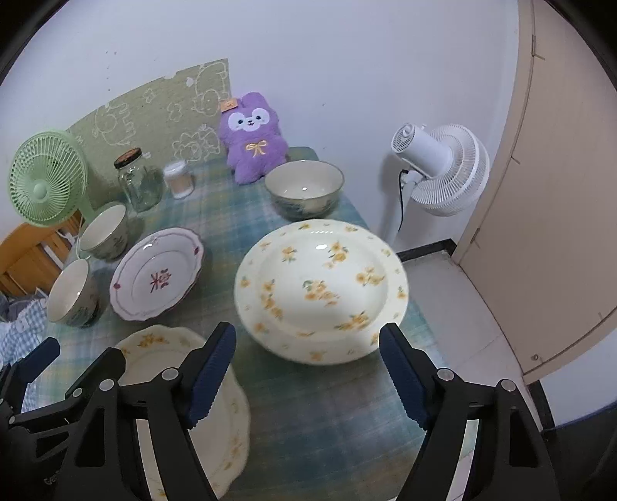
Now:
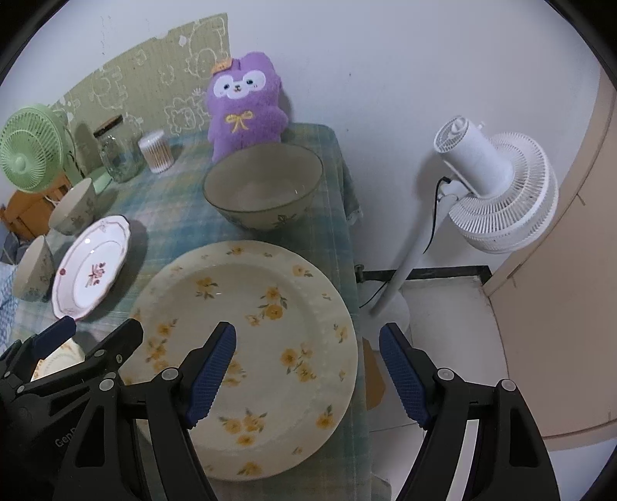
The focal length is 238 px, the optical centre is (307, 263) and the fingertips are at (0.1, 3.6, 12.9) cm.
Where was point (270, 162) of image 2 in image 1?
[307, 170]
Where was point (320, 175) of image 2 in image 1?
[341, 176]
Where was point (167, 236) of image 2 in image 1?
[225, 237]
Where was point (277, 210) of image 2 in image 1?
[327, 196]
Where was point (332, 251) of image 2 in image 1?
[359, 221]
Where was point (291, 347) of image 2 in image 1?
[360, 272]
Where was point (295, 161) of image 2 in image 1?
[323, 169]
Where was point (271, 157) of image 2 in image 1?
[306, 168]
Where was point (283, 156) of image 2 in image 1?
[314, 166]
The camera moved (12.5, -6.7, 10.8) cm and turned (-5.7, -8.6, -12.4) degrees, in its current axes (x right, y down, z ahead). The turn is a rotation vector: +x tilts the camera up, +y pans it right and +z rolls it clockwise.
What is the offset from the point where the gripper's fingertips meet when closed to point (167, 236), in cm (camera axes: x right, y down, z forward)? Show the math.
Same point in image 1: (225, 237)
Lens distortion: too large to triangulate
Depth ≈ 27.4 cm
Right of the camera ≈ -18.5 cm
Down from the camera ≈ -3.6 cm
From the fingertips = (right, down, depth) - fingertips = (-18.5, -3.6, 27.4) - (0.1, 3.6, 12.9) = (-18.6, -7.2, 14.5) cm
If I closed now, would that point be between the fingertips? no
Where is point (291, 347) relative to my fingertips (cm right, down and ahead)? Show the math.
Same point in image 1: (360, 272)
Lens distortion: small
Without the rotation = (360, 272) rotated by (5.7, 8.6, 12.4) degrees = (398, 264)
Disparity in x = 398 - 291 = 107 px
Pixels from centre = 398 - 307 = 91 px
Depth = (focal length · move right - pixels from centre · move ahead) / disparity = (238 · 12.5 - 91 · 10.8) / 107 = (2975 - 982.8) / 107 = 1992.2 / 107 = 18.6 cm
Right of the camera ≈ -1.3 cm
Down from the camera ≈ 6.9 cm
From the fingertips = (right, down, depth) - fingertips = (-1.3, 6.9, 18.6) - (0.1, 3.6, 12.9) = (-1.4, 3.3, 5.7) cm
If I closed now, would that point be between the fingertips? no
